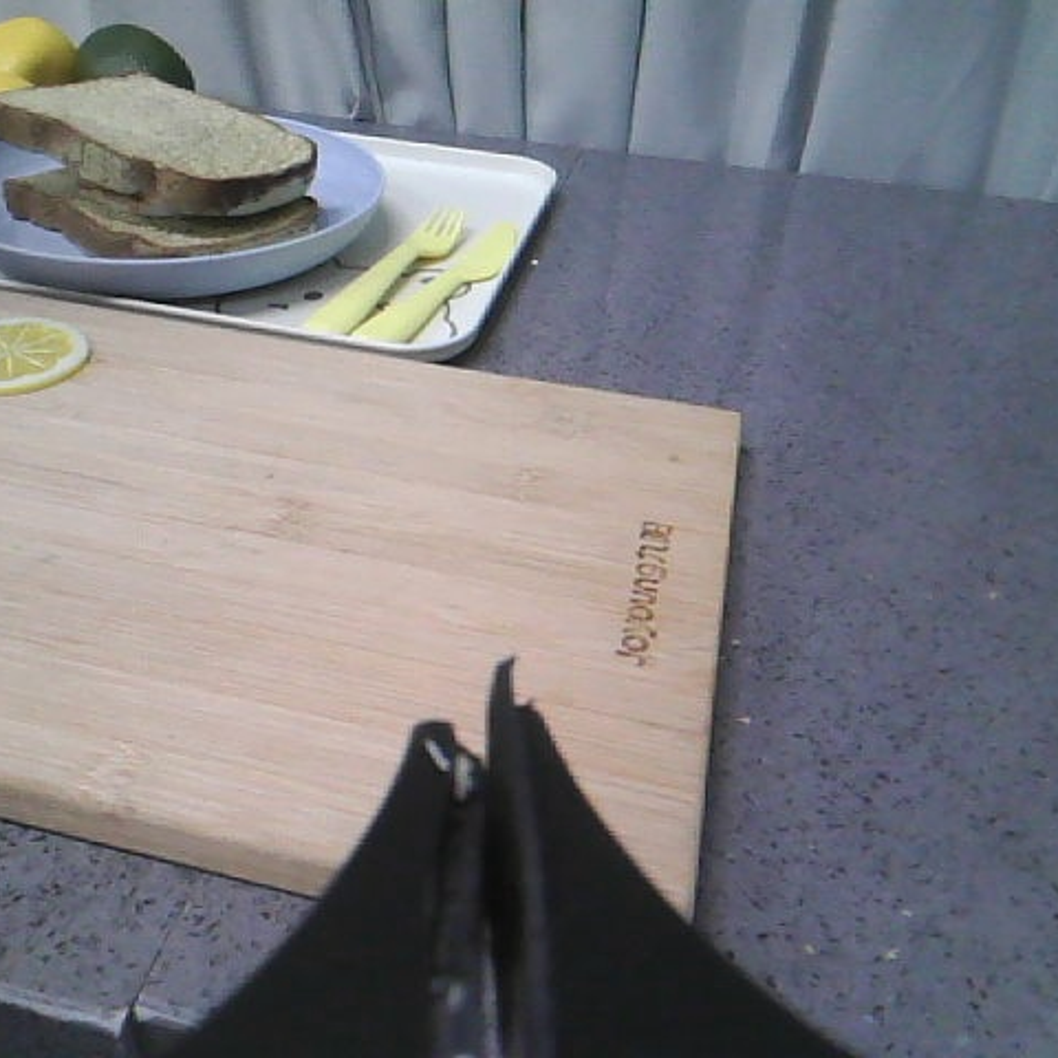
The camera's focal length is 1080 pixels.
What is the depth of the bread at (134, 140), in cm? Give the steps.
Real span ≈ 15.3 cm
Endpoints: (0, 92), (295, 198)
Span in pixels = √((295 - 0)² + (198 - 92)²) = 313 px
Depth = focal length · real span / span in pixels = 1080 · 15.3 / 313 = 52.8 cm
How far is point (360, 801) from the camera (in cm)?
26.9
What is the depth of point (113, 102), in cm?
55.9
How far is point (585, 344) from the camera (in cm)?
51.0
